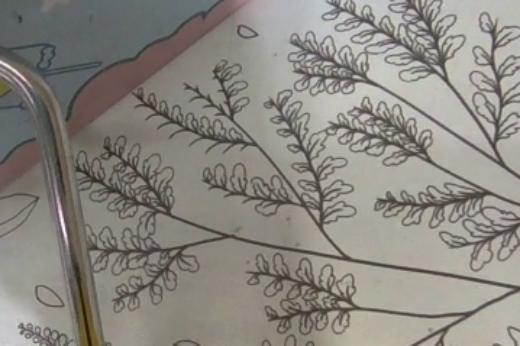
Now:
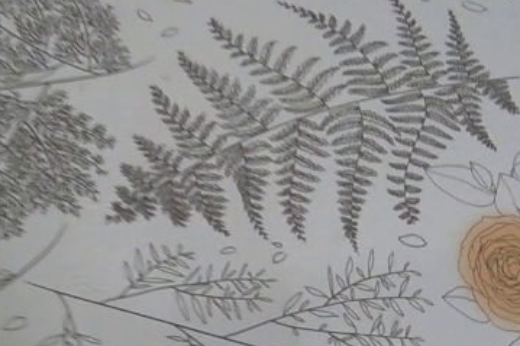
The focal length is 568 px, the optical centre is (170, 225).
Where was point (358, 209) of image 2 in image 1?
out of view
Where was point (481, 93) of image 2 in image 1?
out of view
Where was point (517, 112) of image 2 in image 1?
out of view
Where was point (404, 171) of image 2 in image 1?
out of view
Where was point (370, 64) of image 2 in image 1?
out of view
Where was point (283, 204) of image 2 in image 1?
out of view
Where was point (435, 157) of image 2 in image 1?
out of view
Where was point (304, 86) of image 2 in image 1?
out of view
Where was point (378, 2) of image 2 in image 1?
out of view
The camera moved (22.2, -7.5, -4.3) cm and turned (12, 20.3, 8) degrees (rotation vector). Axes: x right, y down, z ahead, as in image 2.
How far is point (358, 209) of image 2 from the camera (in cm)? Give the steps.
In image 1: out of view, so can't triangulate
Estimated depth ≈ 19.4 cm
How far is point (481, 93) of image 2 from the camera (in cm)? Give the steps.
In image 1: out of view, so can't triangulate
Estimated depth ≈ 21.2 cm
